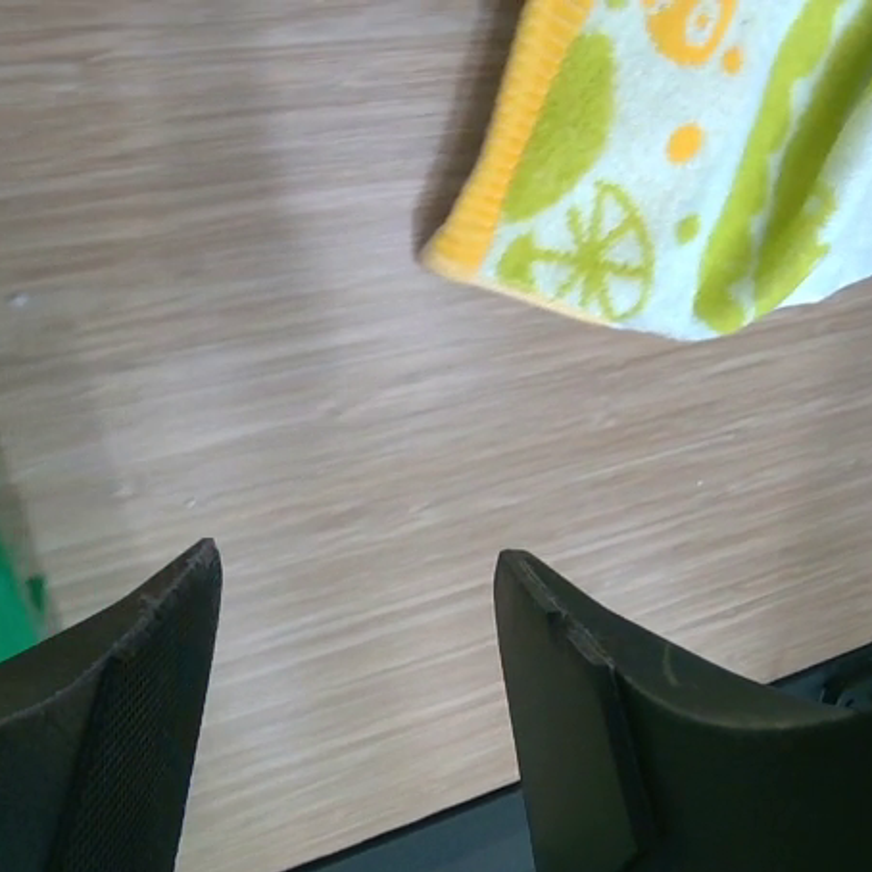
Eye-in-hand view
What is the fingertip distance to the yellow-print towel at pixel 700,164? About 6.6 in straight-line.
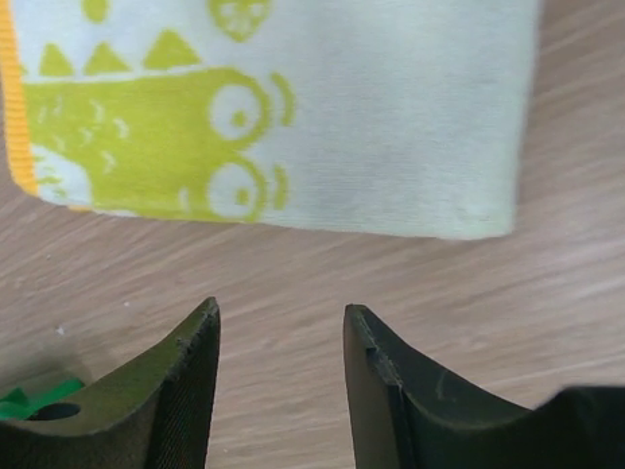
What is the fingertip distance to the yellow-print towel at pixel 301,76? About 4.5 in straight-line.
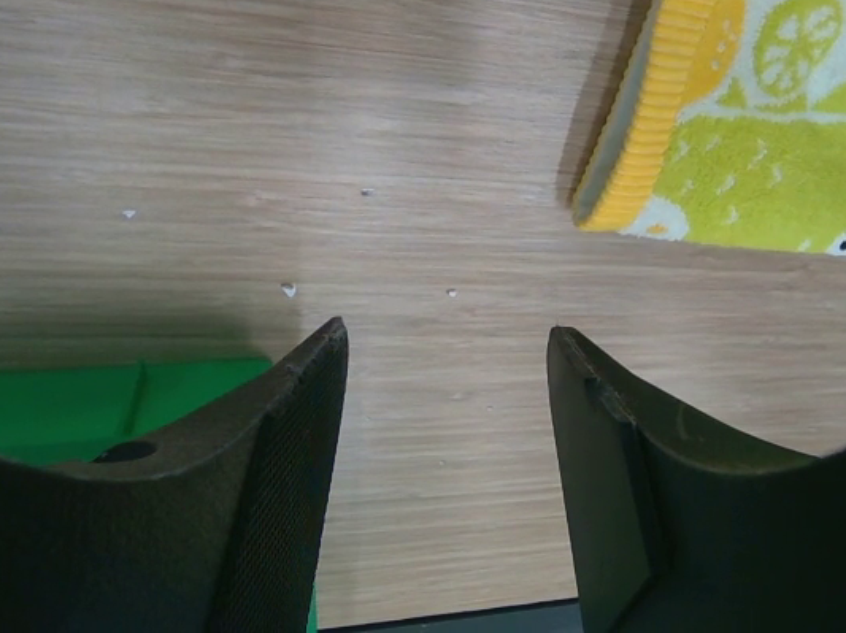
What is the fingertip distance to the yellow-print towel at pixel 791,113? About 6.6 in straight-line.
